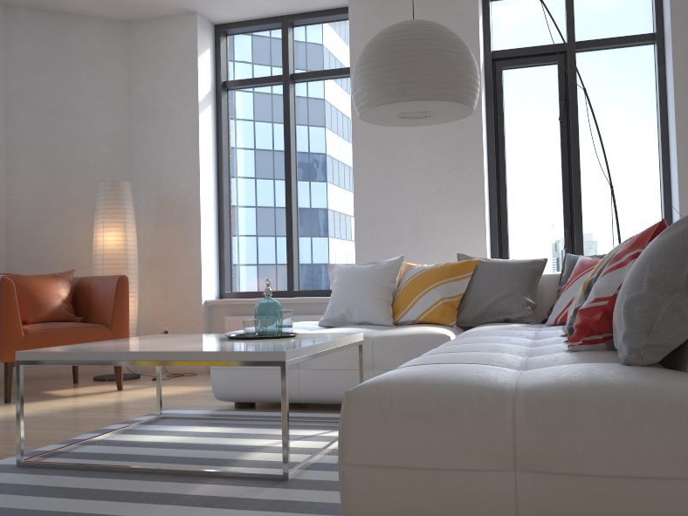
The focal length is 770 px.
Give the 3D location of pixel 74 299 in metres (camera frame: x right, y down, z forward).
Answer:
(-1.98, 0.30, 5.62)

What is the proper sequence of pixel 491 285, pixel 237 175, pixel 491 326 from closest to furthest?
1. pixel 491 326
2. pixel 491 285
3. pixel 237 175

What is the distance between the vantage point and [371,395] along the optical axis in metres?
1.85

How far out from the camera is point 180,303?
636 centimetres

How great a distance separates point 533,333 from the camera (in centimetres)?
359

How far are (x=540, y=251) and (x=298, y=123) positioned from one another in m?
2.28

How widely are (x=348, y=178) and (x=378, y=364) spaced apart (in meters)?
2.76

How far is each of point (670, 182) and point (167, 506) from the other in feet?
15.3

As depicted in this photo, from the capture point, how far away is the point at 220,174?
6673 mm

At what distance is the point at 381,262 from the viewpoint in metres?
4.86

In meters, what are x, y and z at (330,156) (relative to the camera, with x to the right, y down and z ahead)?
(-0.12, -0.86, 6.55)

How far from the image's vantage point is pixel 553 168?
6.06 m

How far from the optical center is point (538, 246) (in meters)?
6.07

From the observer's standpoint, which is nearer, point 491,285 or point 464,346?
point 464,346

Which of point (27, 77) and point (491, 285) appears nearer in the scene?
point (491, 285)

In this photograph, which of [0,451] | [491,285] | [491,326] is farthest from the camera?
[491,285]

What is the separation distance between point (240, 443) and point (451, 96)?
1.75 meters

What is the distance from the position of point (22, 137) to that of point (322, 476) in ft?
15.1

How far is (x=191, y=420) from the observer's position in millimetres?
3865

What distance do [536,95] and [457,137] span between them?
82 centimetres

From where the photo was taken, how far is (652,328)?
198 centimetres

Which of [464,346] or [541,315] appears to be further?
[541,315]

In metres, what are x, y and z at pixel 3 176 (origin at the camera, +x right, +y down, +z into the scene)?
(-2.68, -0.64, 6.01)
